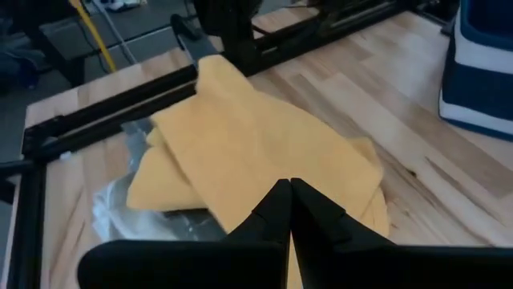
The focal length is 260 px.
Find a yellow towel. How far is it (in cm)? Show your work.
Pixel: (264, 144)
Edge pixels: (154, 126), (379, 183)
Size in the image = √((379 − 154)² + (183 − 126)²) = 232 px
True size ≈ 23.9 cm
Depth = focal length × true size / size in the image = 260 × 23.9 / 232 = 26.8 cm
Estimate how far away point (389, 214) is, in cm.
29.0
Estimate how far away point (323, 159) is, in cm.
26.7
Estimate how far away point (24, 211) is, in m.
0.335
